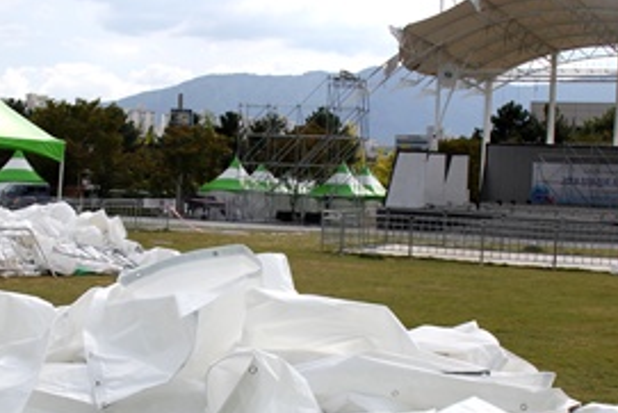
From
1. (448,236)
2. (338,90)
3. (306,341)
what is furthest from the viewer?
(338,90)

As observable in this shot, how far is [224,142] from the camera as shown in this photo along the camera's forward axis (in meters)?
67.3

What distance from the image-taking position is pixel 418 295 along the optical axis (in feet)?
50.9

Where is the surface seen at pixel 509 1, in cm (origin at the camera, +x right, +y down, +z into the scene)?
(719, -733, 4063)

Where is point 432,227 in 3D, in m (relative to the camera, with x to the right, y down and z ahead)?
(3.13, 0.54, 28.23)

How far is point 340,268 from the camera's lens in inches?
826

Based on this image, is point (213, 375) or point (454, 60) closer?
point (213, 375)

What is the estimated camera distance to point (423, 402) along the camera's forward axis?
12.1ft

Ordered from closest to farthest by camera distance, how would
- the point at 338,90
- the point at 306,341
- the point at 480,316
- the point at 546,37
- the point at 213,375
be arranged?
the point at 213,375 < the point at 306,341 < the point at 480,316 < the point at 546,37 < the point at 338,90

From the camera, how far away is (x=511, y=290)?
17.0 metres

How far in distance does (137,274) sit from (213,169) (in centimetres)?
6144

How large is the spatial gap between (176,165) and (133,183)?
2.80 m

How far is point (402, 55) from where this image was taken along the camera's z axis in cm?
4446

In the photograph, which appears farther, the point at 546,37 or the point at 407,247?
the point at 546,37

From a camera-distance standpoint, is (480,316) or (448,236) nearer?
(480,316)

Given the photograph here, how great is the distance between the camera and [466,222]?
34.7 m

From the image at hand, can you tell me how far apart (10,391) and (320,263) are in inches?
739

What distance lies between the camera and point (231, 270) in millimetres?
4200

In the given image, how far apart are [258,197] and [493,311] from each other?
46.7m

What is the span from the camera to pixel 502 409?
3.62m

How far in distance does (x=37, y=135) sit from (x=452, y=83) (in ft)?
89.9

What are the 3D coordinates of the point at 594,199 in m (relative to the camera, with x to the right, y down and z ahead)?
(11.04, -0.23, 43.36)

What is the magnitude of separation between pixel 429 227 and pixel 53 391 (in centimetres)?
2509
